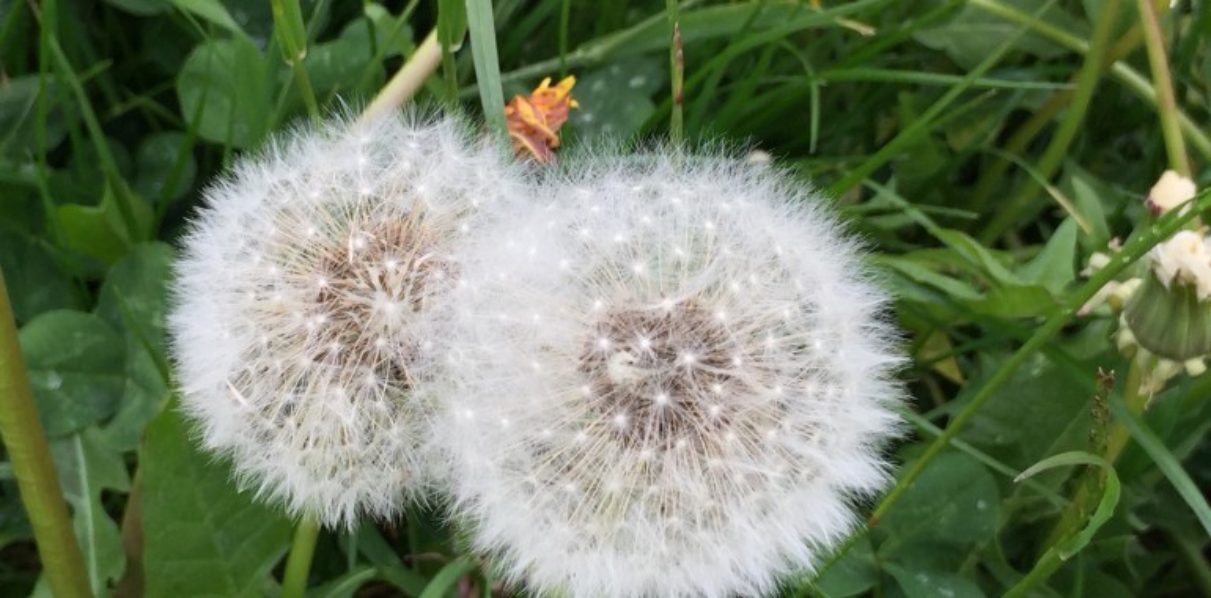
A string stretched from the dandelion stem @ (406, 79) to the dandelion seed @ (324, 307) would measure 3.6 cm.
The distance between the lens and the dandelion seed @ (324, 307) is 21.4 cm.
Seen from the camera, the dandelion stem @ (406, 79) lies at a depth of 23.7 cm.
